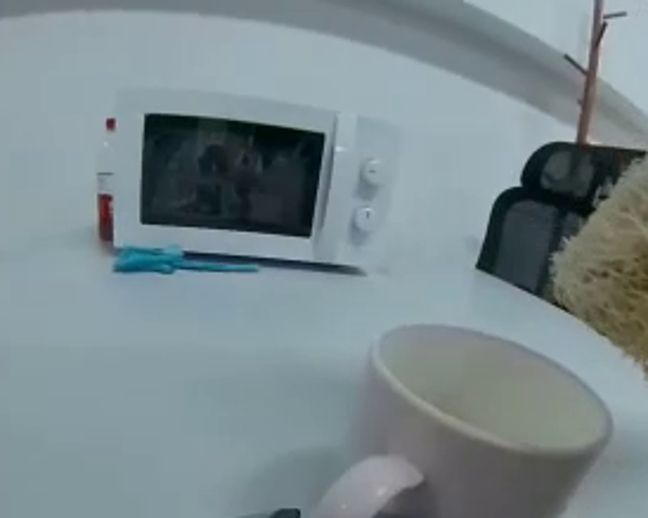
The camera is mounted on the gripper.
(1) Depth check: which is nearer the camera, the spot at (135, 374) or the spot at (483, 448)?
Solution: That's the spot at (483, 448).
(2) What distance separates the spot at (292, 438) from the camera?
Solution: Close to 19.3 centimetres.
(3) What depth does the camera see the spot at (448, 105) at?
Solution: Roughly 107.3 centimetres.
(4) Distance of the spot at (542, 460) from camera < 4.2 centimetres?
Solution: No
(5) Guess how far the spot at (119, 471) is from the lens.
Solution: Somewhere near 14.2 centimetres.
(6) Judge whether the spot at (561, 57) lies more than 200 centimetres away from the camera.
Solution: No
